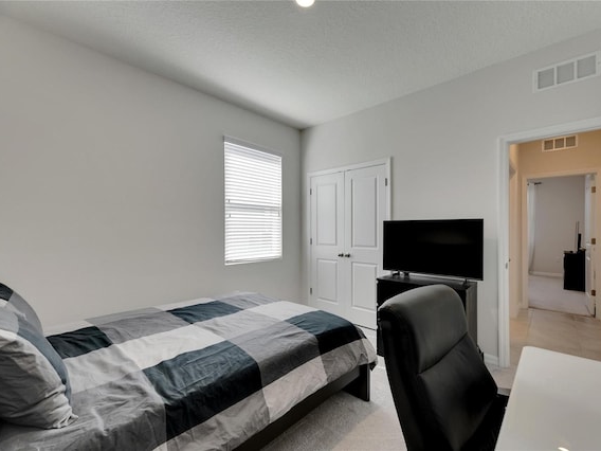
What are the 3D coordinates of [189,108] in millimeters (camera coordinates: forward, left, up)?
(3256, 1179, 1257)

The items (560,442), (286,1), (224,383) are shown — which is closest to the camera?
(560,442)

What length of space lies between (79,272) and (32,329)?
53.9 inches

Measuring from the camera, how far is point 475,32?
2255 millimetres

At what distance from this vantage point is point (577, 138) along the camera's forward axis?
3906 millimetres

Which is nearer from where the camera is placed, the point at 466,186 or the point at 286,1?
the point at 286,1

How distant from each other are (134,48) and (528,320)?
17.8 ft

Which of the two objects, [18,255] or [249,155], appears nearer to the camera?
[18,255]

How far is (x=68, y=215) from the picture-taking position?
2.51m

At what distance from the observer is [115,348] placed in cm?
173

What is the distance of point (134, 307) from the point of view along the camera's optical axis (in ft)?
9.37

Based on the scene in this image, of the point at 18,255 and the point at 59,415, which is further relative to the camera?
the point at 18,255

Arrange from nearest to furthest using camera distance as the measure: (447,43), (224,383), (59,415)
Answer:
(59,415) → (224,383) → (447,43)

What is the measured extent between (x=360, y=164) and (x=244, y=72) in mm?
1710

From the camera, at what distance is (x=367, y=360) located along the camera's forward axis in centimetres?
210

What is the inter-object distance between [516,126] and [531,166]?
238 cm

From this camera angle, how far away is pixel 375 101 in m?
3.50

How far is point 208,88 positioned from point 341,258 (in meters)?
2.58

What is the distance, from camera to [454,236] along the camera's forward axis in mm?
2738

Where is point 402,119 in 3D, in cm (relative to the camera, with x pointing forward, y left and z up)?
(338, -119, 123)

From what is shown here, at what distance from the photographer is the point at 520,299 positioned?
4.36 m

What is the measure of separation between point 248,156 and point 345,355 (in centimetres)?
274

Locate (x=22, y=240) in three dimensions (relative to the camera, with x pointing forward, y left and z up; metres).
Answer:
(2.32, 2.06, -0.11)
